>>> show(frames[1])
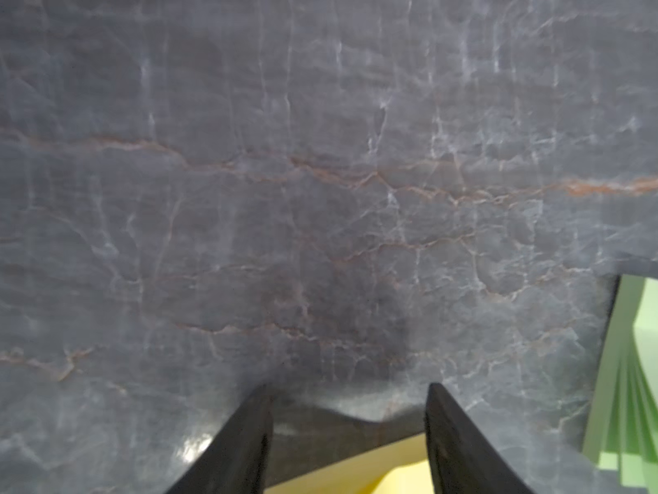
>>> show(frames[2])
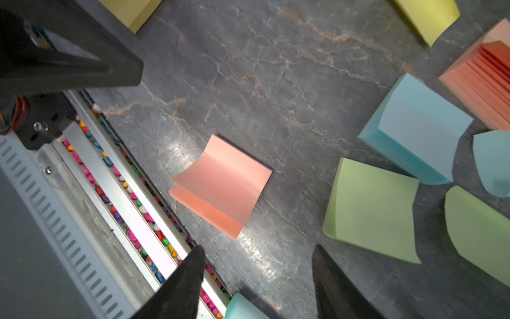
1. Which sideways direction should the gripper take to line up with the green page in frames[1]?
Right
